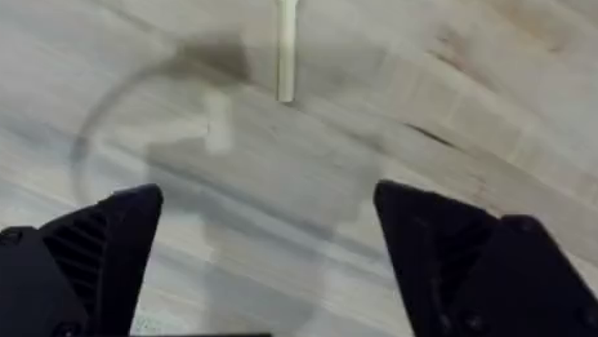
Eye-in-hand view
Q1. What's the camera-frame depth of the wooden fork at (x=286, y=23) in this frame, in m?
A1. 0.354 m

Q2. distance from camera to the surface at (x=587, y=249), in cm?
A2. 48.7 cm

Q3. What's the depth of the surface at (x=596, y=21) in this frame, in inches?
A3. 16.9 in

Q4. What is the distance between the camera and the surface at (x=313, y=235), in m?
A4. 0.406 m

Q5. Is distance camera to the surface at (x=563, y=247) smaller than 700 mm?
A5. yep

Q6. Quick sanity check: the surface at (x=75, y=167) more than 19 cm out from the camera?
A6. yep

